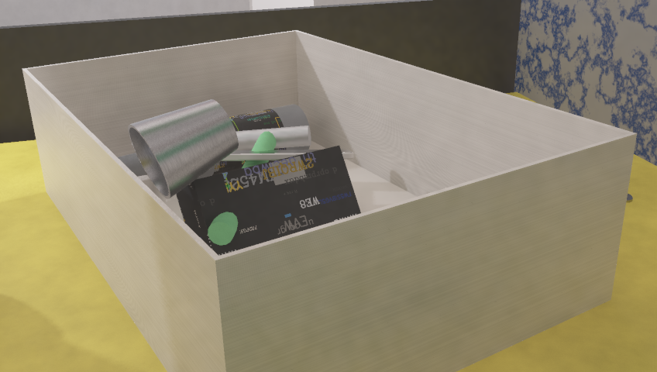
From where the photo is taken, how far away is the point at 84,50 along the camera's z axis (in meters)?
1.177

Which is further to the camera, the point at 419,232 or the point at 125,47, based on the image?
the point at 125,47

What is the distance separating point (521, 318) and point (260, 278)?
0.902 feet

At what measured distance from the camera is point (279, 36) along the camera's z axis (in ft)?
3.529

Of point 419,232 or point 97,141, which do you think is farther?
point 97,141

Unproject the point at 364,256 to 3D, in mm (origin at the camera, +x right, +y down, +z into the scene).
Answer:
(25, 49, 496)

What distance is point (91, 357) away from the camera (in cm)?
62.4

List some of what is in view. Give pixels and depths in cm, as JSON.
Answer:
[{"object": "cup", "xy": [183, 144], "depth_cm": 64.4}]

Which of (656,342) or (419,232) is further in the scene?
(656,342)

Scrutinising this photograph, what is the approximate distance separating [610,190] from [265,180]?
326mm

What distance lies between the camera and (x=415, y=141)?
0.893 meters

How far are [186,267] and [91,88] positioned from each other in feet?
1.794

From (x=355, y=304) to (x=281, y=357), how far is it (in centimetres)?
6.4

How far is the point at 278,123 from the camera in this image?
1004 mm

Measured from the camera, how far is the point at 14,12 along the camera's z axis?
3.095 meters

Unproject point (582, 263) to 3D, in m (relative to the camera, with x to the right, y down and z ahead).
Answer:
(0.229, 0.070, 0.643)

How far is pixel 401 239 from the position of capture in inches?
20.07

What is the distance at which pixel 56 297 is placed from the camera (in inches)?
28.21
